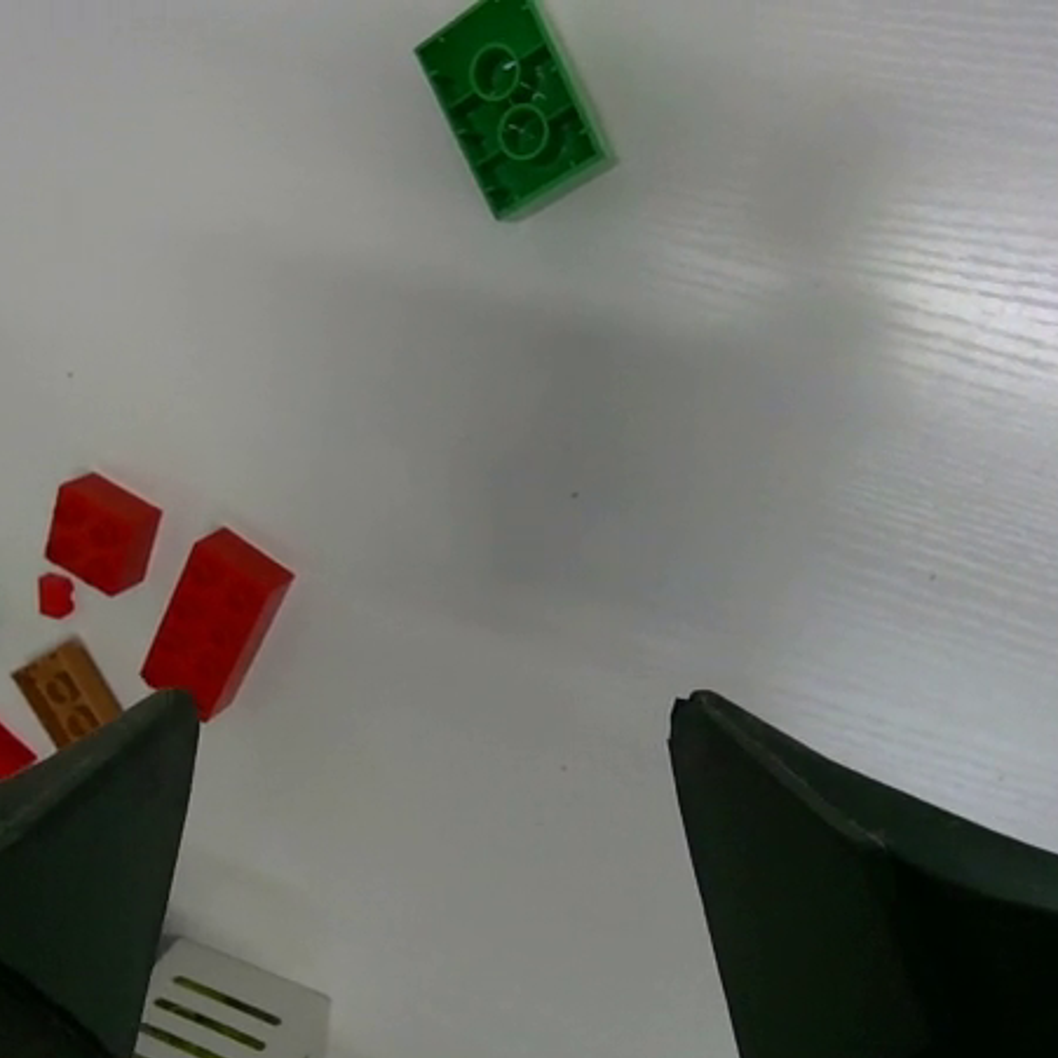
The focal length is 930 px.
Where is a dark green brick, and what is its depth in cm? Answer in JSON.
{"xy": [514, 106], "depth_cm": 23.1}
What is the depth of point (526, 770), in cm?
31.5
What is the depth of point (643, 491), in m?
0.271
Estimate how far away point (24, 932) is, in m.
0.087
